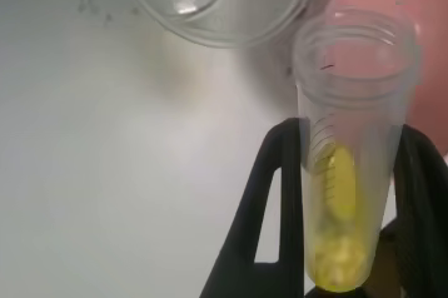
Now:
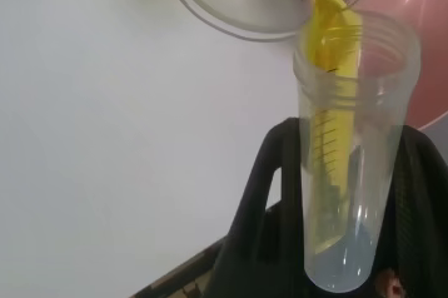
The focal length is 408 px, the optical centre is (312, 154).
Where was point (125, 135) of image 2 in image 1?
[153, 210]
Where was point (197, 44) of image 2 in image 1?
[209, 120]
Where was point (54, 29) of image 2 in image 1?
[91, 113]
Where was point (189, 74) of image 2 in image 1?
[205, 148]
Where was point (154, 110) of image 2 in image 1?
[177, 185]
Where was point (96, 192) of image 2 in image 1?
[129, 271]
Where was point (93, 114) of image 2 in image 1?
[124, 189]
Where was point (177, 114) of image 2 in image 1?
[198, 188]
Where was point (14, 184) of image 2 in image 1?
[56, 262]
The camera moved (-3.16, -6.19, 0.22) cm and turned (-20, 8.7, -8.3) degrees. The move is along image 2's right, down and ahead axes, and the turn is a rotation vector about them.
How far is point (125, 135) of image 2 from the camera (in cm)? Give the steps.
Same point in image 1: (153, 210)
Lens distortion: small
Without the rotation = (153, 210) rotated by (20, -8.7, 8.3) degrees = (75, 34)
Disparity in y = 34 − 135 = -101 px
Pixels from centre = 34 − 154 = -120 px
Depth = (focal length × move down − pixels from centre × move ahead) / disparity = (408 × (-6.19) − (-120) × 0.22) / (-101) = (-2525.52 − (-26.4)) / (-101) = -2499.12 / (-101) = 24.7 cm
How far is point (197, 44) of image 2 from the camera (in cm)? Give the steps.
Same point in image 1: (209, 120)
Lens distortion: small
Without the rotation = (209, 120) rotated by (20, -8.7, 8.3) degrees = (143, -63)
Disparity in y = -63 − 44 = -107 px
Pixels from centre = -63 − 154 = -217 px
Depth = (focal length × move down − pixels from centre × move ahead) / disparity = (408 × (-6.19) − (-217) × 0.22) / (-107) = (-2525.52 − (-47.74)) / (-107) = -2477.78 / (-107) = 23.2 cm
